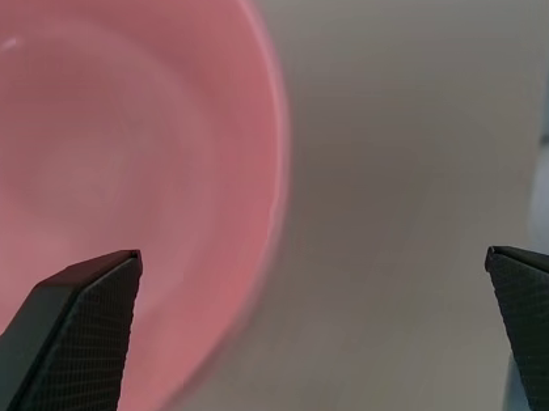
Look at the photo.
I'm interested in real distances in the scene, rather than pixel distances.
How far is point x=4, y=348 located from point x=114, y=28?

12.3 cm

What's nearer the camera in this picture, point x=523, y=316 or point x=519, y=232?

Point x=523, y=316

Which one is closer up, point x=4, y=348 or point x=206, y=178?

Point x=4, y=348

Guess how far point x=114, y=28 is from the lens.

16.1 cm

Point x=22, y=228 is less than 10 cm from camera, true? True or false?

False

What's the camera depth reading for point x=523, y=32?

15.8 cm

